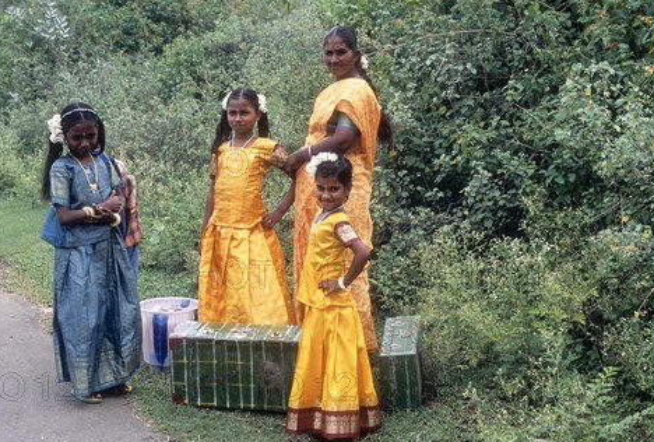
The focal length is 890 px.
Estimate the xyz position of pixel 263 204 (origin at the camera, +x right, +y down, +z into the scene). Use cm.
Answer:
(-44, -11, 616)

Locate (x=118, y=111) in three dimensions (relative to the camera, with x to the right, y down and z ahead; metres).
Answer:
(-3.02, -1.58, 12.74)

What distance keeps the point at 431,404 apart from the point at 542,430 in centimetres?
123

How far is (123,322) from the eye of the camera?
5868 mm

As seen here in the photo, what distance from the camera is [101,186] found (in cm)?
575

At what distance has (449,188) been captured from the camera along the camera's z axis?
749 cm

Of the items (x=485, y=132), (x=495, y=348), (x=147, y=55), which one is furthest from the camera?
(x=147, y=55)

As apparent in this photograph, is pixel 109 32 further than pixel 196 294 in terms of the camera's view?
Yes

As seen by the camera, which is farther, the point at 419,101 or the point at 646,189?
the point at 419,101

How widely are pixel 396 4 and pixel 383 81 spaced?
1.02m

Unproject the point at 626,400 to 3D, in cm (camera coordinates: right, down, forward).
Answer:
(159, 95, 478)

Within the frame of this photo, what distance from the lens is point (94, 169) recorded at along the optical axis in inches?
226

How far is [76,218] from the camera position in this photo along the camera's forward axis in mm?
5540

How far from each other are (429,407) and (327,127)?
1.82m

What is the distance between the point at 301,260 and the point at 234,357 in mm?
816

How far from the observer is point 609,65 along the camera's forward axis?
6.55m

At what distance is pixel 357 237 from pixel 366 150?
0.93m

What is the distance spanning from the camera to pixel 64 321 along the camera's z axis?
5663mm

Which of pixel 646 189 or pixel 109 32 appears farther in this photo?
pixel 109 32

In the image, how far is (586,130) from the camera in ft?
18.8

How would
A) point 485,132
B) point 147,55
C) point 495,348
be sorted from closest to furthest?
1. point 495,348
2. point 485,132
3. point 147,55

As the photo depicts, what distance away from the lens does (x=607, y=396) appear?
466cm

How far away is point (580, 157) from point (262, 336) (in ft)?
8.34
